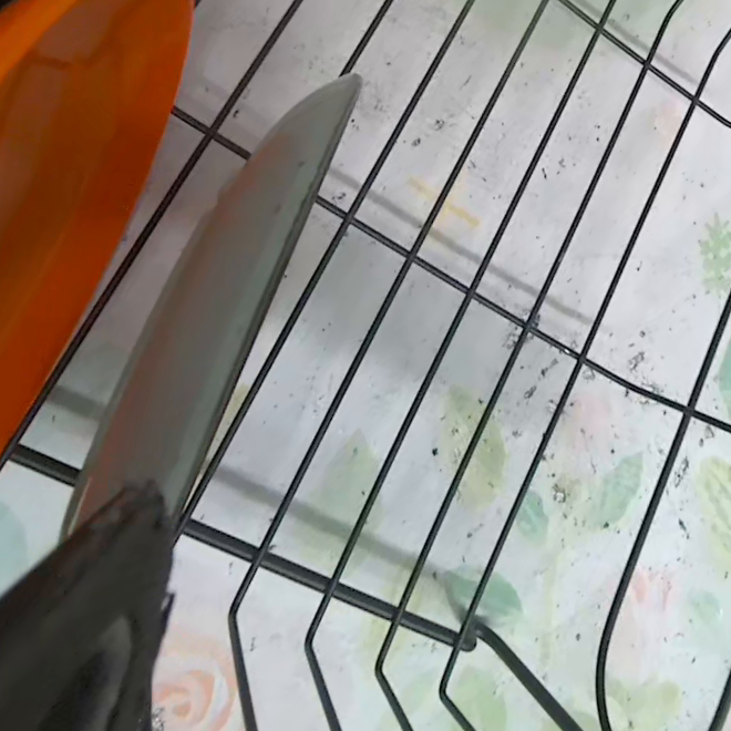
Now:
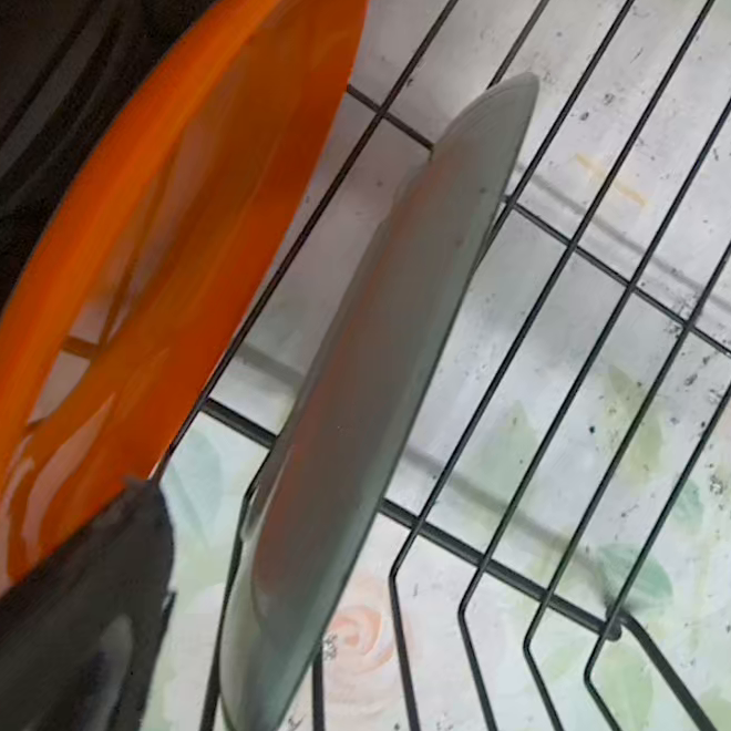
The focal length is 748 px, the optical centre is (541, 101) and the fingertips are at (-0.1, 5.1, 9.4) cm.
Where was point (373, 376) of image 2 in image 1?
[181, 375]
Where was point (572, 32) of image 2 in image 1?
[400, 61]
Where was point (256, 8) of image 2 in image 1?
[56, 1]
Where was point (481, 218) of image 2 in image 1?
[296, 194]
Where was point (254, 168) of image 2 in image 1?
[70, 189]
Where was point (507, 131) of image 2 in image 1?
[325, 118]
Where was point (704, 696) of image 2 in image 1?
[565, 705]
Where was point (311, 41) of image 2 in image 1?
[127, 52]
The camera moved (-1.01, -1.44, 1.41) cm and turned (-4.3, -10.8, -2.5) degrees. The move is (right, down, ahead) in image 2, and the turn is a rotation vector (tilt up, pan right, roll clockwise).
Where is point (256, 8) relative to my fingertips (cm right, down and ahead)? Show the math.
Same point in image 1: (56, 1)
Lens distortion: small
Without the rotation = (56, 1) rotated by (4.3, 10.8, 2.5) degrees = (237, -61)
Disparity in y = -61 − 8 = -69 px
Pixels from centre = -61 − 101 = -162 px
Depth = (focal length × move down − pixels from centre × move ahead) ÷ disparity = (748 × (-1.44) − (-162) × 1.41) ÷ (-69) = (-1077.12 − (-228.42)) ÷ (-69) = -848.7 ÷ (-69) = 12.3 cm
Right of the camera = (x − centre x) × depth ÷ focal length = (256 − 541) × 12.3 ÷ 748 = -4.7 cm
Down from the camera = (y − centre y) × depth ÷ focal length = (8 − 101) × 12.3 ÷ 748 = -1.5 cm
From the fingertips = (right, down, depth) − fingertips = (-4.7, -1.5, 12.3) − (-0.1, 5.1, 9.4) = (-4.6, -6.6, 2.9) cm
Between the fingers? no
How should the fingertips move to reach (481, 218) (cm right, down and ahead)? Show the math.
Same point in image 1: (296, 194)
Lens distortion: small
Without the rotation = (296, 194) rotated by (4.3, 10.8, 2.5) degrees = (443, 127)
Disparity in y = 127 − 218 = -91 px
Pixels from centre = 127 − 101 = 26 px
Depth = (focal length × move down − pixels from centre × move ahead) ÷ disparity = (748 × (-1.44) − 26 × 1.41) ÷ (-91) = (-1077.12 − 36.66) ÷ (-91) = -1113.78 ÷ (-91) = 12.2 cm
Right of the camera = (x − centre x) × depth ÷ focal length = (481 − 541) × 12.2 ÷ 748 = -1.0 cm
Down from the camera = (y − centre y) × depth ÷ focal length = (218 − 101) × 12.2 ÷ 748 = 1.9 cm
From the fingertips = (right, down, depth) − fingertips = (-1.0, 1.9, 12.2) − (-0.1, 5.1, 9.4) = (-0.9, -3.2, 2.8) cm
Between the fingers? no
